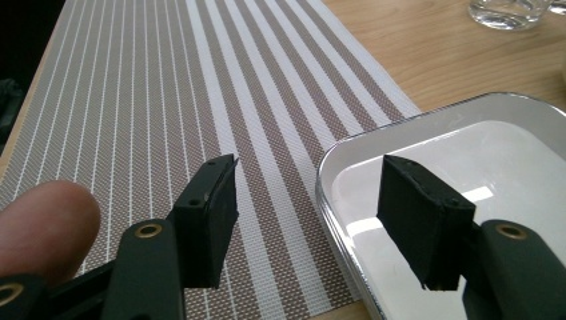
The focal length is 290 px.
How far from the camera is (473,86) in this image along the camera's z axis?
0.756 ft

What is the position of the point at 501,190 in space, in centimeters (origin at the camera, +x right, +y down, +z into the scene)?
(12.7, 1.8, 16.7)

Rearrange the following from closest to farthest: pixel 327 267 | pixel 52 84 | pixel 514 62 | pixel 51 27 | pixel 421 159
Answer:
pixel 327 267
pixel 421 159
pixel 514 62
pixel 52 84
pixel 51 27

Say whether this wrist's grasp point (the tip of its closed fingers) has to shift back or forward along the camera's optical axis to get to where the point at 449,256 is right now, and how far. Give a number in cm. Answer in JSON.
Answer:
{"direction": "back", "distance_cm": 3.9}

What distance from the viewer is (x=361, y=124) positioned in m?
0.212

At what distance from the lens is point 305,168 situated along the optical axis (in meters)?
0.191

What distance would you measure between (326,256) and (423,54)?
0.209 metres

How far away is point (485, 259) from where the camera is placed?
63 mm

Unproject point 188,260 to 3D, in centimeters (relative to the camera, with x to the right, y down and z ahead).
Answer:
(-2.4, 2.6, 7.5)

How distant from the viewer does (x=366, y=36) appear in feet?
0.927

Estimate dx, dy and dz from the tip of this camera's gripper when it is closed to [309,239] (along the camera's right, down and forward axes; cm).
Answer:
(0.5, 3.7, 4.8)

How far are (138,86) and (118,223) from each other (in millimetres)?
136

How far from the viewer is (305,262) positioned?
0.506 ft

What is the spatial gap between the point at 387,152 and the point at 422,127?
0.026 meters

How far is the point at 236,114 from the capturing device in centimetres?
22.7

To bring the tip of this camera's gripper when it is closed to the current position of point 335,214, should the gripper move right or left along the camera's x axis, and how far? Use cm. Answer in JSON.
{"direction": "right", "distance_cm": 1.9}

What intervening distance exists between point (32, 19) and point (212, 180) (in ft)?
4.613

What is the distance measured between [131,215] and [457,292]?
0.600 feet

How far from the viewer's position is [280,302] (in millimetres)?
143

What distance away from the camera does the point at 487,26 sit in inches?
10.99

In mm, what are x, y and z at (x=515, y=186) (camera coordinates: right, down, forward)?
(136, 15, 167)

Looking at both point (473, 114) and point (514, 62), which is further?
point (514, 62)

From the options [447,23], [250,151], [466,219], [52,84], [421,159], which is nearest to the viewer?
[466,219]

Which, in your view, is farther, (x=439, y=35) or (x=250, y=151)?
(x=439, y=35)

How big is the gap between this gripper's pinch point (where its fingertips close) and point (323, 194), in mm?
41

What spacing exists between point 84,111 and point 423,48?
30.4cm

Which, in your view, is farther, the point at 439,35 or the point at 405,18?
the point at 405,18
